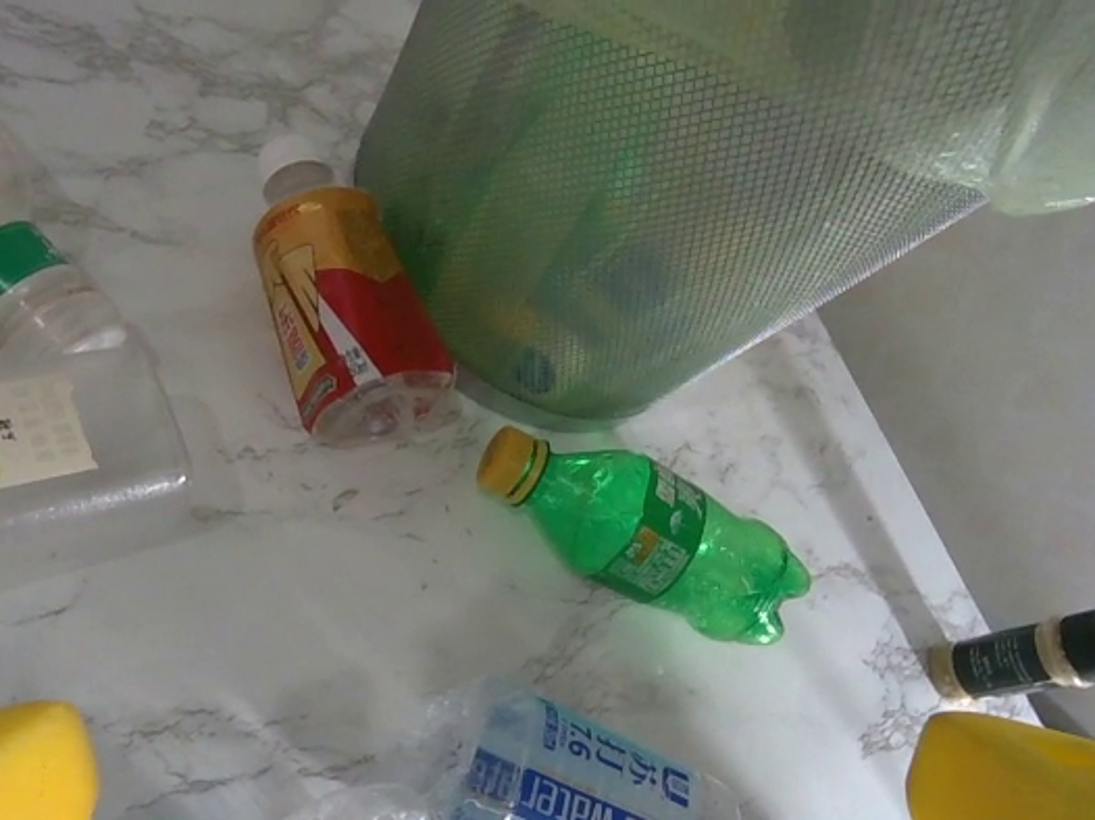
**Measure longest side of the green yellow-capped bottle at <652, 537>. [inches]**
6.0

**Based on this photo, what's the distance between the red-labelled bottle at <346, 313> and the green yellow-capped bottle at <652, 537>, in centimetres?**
15.7

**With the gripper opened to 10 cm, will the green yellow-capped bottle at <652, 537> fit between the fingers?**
Yes.

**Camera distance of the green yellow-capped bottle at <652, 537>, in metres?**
0.349

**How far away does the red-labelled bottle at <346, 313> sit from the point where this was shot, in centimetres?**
31.2

